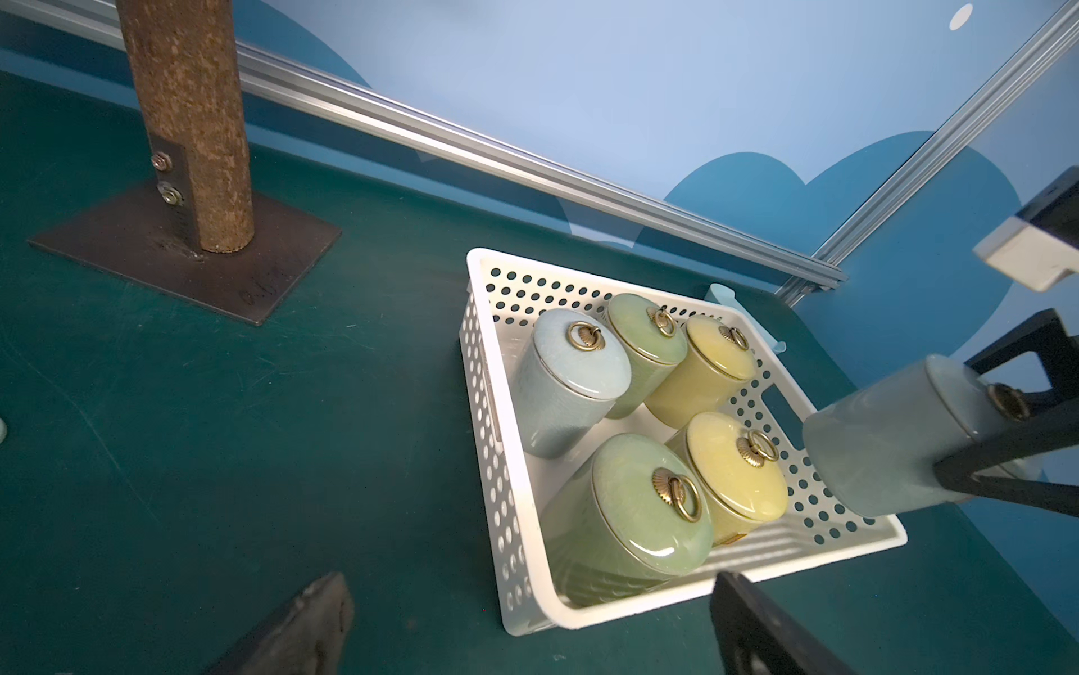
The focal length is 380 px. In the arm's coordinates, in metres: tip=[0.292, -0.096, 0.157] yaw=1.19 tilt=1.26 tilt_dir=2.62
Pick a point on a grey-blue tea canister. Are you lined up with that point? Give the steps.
Grey-blue tea canister: pixel (876, 449)
Where the gripper would land, going straight down: (423, 667)
Error right in the image ≈ 0.241 m
Error up in the image ≈ 0.098 m
Image right, in the arm's axes = (cos(yaw), sin(yaw)) = (cos(1.19), sin(1.19)) = (0.372, 0.928)
Image up, in the arm's axes = (-sin(yaw), cos(yaw)) = (-0.928, 0.372)
Move = error right × image right + error up × image up = 0.241 × (0.372, 0.928) + 0.098 × (-0.928, 0.372) = (-0.001, 0.260) m
Goal = tip + move = (0.292, -0.096) + (-0.001, 0.260) = (0.291, 0.164) m
Distance to move = √((-0.001)² + 0.260²) = 0.260 m
Lined up (within 0.02 m)? 0.260 ≥ 0.02, so no
